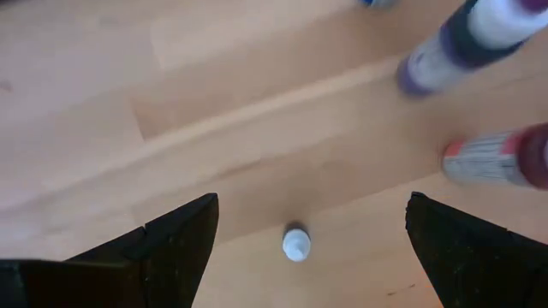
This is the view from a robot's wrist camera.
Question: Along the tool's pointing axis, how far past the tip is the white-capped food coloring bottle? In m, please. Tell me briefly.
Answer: Around 0.048 metres forward.

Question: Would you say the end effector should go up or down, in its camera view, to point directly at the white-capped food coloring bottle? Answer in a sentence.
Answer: Head down to aim at the white-capped food coloring bottle.

